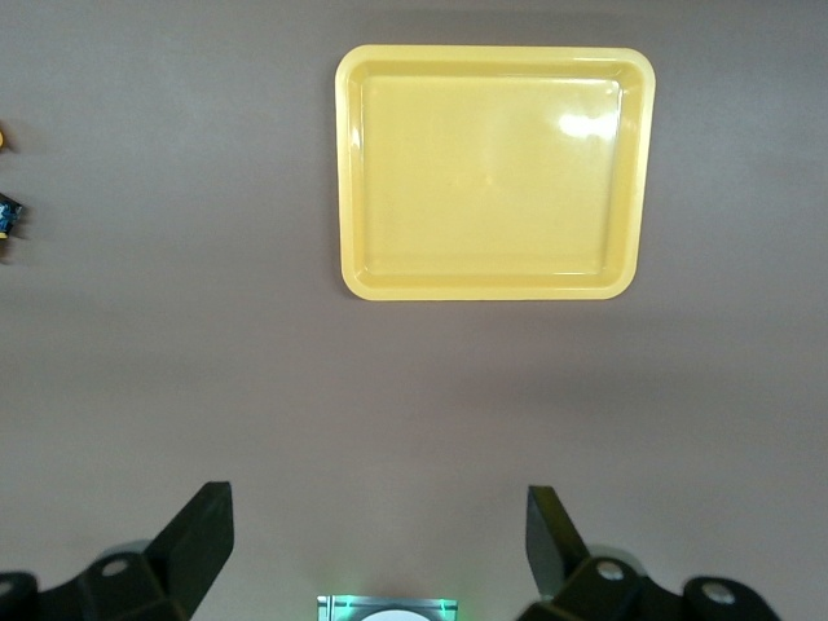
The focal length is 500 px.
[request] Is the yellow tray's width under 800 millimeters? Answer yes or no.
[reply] Yes
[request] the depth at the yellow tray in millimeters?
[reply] Roughly 563 millimeters
